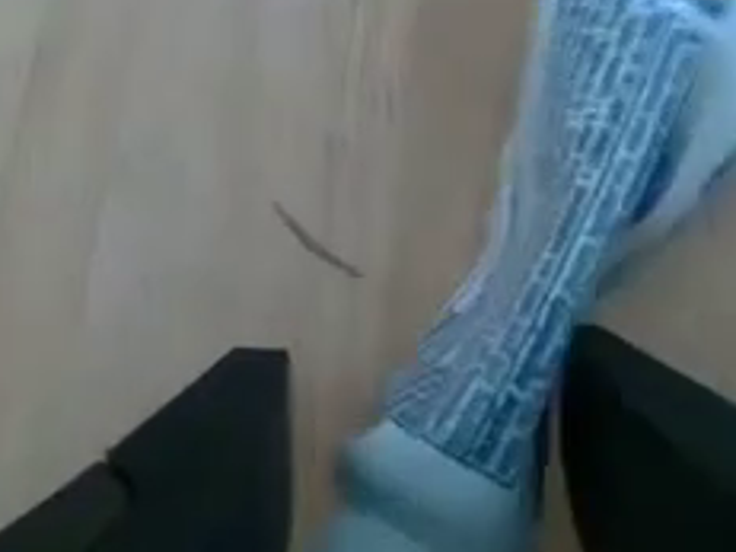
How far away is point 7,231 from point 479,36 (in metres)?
0.061

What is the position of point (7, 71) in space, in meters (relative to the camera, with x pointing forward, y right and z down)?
(0.120, -0.043, -0.024)

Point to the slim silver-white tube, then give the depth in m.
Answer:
[591,237], 0.105 m

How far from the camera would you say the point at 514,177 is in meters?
0.113

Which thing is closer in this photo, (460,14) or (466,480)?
(466,480)

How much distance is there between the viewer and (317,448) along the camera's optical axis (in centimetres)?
11.4

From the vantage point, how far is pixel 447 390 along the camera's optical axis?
0.341 ft

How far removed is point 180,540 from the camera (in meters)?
0.065

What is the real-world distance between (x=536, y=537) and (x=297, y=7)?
67mm

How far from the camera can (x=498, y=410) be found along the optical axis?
0.103 m

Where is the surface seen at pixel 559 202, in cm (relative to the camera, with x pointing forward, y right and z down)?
(10.6, 1.9, -0.8)

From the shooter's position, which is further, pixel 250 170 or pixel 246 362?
pixel 250 170

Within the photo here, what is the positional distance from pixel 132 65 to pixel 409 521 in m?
0.061

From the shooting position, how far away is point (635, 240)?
112 mm

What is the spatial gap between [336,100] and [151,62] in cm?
2.3

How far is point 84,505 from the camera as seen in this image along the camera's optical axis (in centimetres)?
6.9

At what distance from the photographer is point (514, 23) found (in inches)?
4.97
